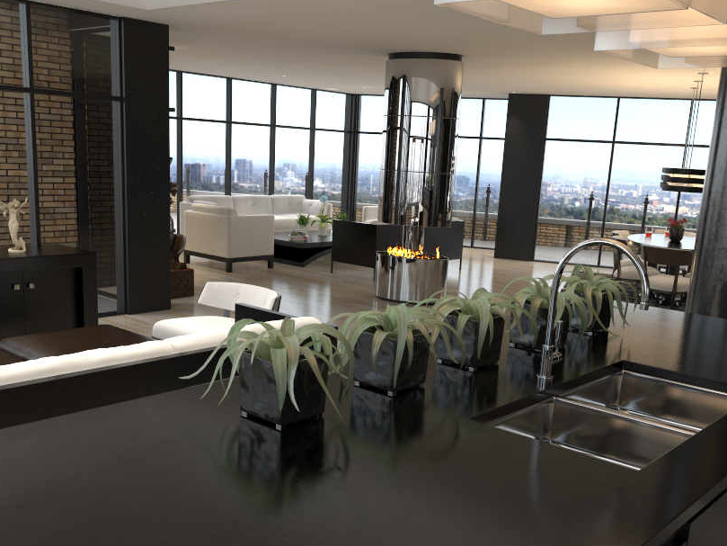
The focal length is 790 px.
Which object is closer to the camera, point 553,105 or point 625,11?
point 625,11

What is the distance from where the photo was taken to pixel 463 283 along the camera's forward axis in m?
10.8

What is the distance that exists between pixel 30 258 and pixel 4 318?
20.4 inches

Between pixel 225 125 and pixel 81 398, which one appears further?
pixel 225 125

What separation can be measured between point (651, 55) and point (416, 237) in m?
6.12

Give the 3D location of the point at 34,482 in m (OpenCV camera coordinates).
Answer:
(-0.59, 0.37, 1.40)

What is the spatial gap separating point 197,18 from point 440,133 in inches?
113

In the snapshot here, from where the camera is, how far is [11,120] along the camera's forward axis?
683 centimetres

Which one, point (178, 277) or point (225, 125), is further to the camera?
point (225, 125)

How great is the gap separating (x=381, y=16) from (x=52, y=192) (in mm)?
3253

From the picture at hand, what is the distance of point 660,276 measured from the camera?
9295 millimetres

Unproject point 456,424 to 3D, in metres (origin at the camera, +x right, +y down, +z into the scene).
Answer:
(0.22, 0.35, 1.83)

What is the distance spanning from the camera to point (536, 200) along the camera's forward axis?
13490mm

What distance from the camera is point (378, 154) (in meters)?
15.7

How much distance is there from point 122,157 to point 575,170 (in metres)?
8.16

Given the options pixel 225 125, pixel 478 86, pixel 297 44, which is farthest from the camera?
pixel 225 125

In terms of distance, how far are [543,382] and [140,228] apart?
6.22 meters

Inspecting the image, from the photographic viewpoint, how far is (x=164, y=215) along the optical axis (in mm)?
7968

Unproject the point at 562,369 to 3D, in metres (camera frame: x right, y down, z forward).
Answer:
(0.60, 0.29, 2.38)

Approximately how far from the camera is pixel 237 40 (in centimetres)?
858

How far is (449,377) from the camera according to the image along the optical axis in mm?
2223

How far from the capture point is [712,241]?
427cm

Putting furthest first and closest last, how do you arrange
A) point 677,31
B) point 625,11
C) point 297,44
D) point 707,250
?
point 297,44
point 707,250
point 677,31
point 625,11
